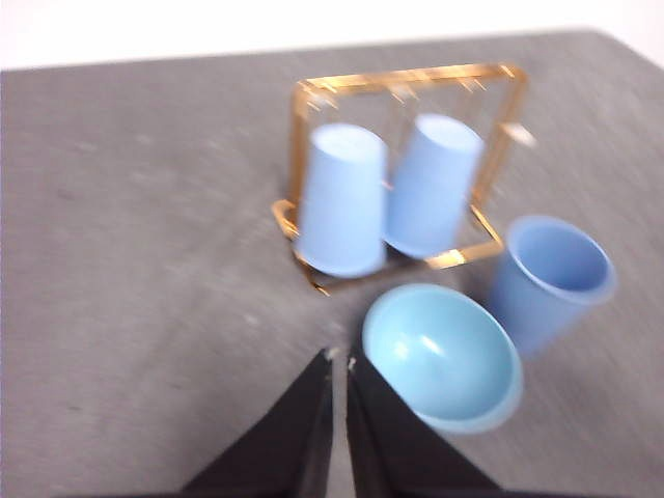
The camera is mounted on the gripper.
So which is further, pixel [253, 155] or the bowl seen at [443, 356]? Answer: pixel [253, 155]
Depth reading at pixel [205, 155], in cm? Answer: 58.4
Could you estimate how far pixel [351, 372] is from the camera, in cm? Answer: 10.5
Which is the more distant of pixel [122, 47] and pixel [592, 39]? Answer: pixel [592, 39]
I'm wondering how far the bowl seen at [443, 356] is from pixel [205, 155]. I need it in cm. Answer: 37.3
